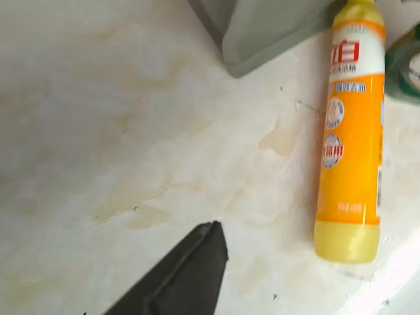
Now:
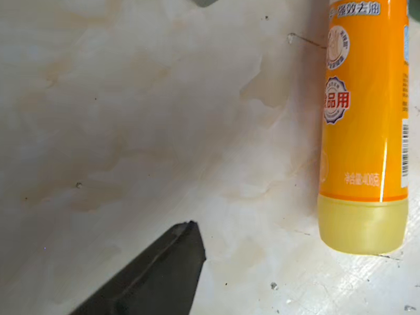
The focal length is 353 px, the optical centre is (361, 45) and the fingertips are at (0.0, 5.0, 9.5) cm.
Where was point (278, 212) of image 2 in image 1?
[282, 238]
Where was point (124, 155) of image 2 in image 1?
[171, 187]
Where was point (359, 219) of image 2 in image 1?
[347, 236]
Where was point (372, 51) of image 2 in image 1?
[359, 117]
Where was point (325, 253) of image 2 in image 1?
[315, 272]
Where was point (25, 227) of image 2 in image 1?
[94, 239]
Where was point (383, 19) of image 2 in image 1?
[367, 95]
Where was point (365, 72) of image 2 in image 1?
[355, 131]
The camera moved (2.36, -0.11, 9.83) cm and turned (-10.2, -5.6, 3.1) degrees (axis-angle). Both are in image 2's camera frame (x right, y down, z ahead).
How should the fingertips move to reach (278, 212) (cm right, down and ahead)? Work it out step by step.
Same point in image 1: (282, 238)
Lens distortion: small
Corrected for the turn = (282, 238) rotated by (10.2, 5.6, -3.1) degrees = (330, 163)
Parallax in x = 330 - 278 = 52 px
Pixels from centre = 330 - 361 = -31 px
Depth = (focal length * move right - pixels from centre * move ahead) / parallax = (353 * 2.36 - (-31) * 9.83) / 52 = (833.08 - (-304.73)) / 52 = 1137.81 / 52 = 21.9 cm
Right of the camera ~ -5.2 cm
Down from the camera ~ 9.7 cm
From the fingertips = (right, down, depth) - fingertips = (-5.2, 9.7, 21.9) - (0.0, 5.0, 9.5) = (-5.2, 4.7, 12.4) cm
If I closed now, would that point be between the fingertips? no
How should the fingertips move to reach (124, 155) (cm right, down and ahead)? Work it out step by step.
Same point in image 1: (171, 187)
Lens distortion: small
Corrected for the turn = (171, 187) rotated by (10.2, 5.6, -3.1) degrees = (228, 122)
Parallax in x = 228 - 124 = 104 px
Pixels from centre = 228 - 361 = -133 px
Depth = (focal length * move right - pixels from centre * move ahead) / parallax = (353 * 2.36 - (-133) * 9.83) / 104 = (833.08 - (-1307.39)) / 104 = 2140.47 / 104 = 20.6 cm
Right of the camera ~ -13.9 cm
Down from the camera ~ 6.0 cm
From the fingertips = (right, down, depth) - fingertips = (-13.9, 6.0, 20.6) - (0.0, 5.0, 9.5) = (-13.9, 1.0, 11.1) cm
If I closed now, would that point be between the fingertips? no
